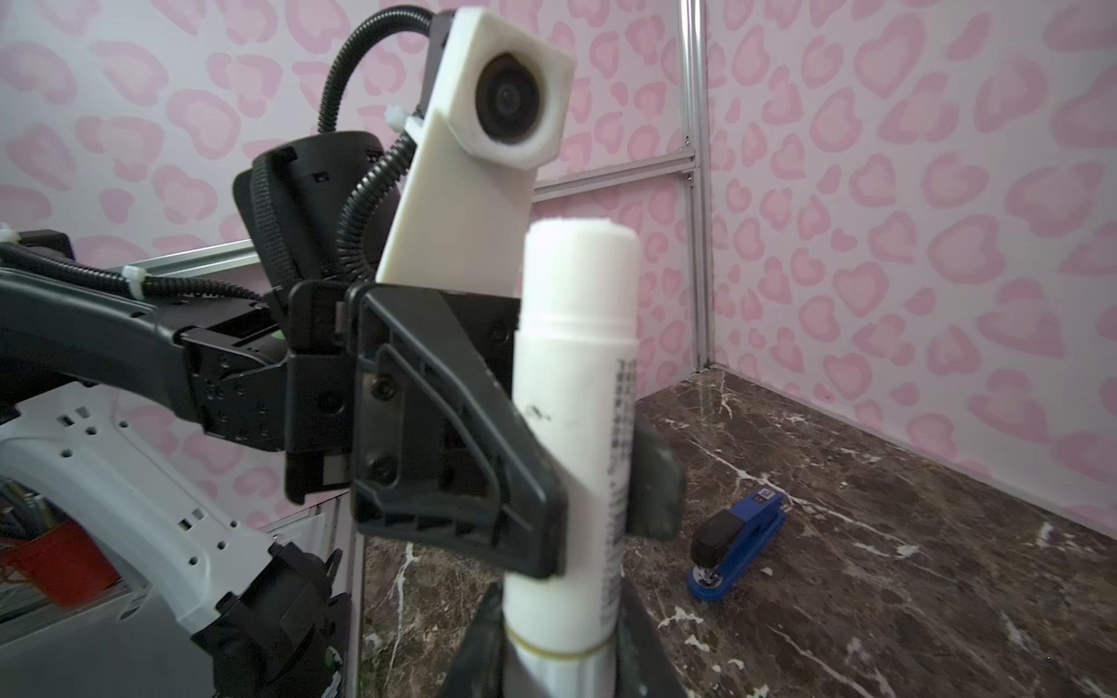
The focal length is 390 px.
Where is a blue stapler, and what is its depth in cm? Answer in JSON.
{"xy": [736, 545], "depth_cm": 41.1}
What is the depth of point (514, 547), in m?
0.070
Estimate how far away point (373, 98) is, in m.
0.554
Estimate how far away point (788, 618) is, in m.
0.368
